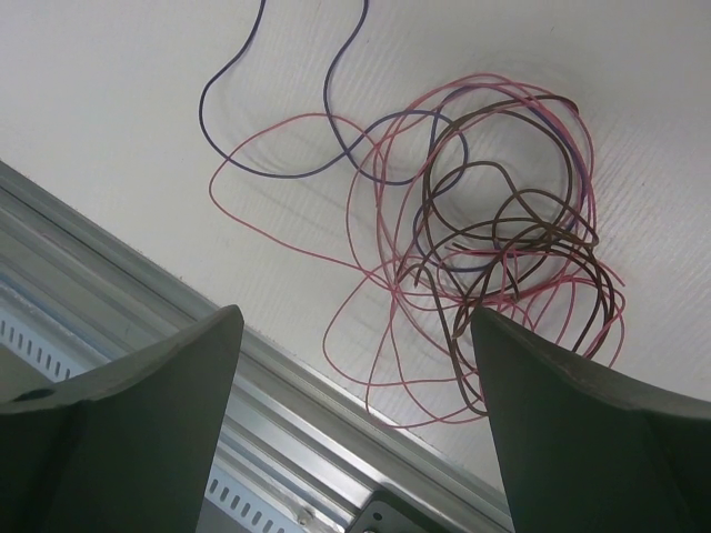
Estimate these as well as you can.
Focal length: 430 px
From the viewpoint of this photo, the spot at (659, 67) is 7.5 in away.
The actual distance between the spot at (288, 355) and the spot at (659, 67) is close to 10.2 in.
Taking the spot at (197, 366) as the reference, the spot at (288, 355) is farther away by 7.4 in.
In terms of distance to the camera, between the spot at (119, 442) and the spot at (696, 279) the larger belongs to the spot at (696, 279).
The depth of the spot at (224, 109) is 10.4 in.
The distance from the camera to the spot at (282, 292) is 11.2 in.
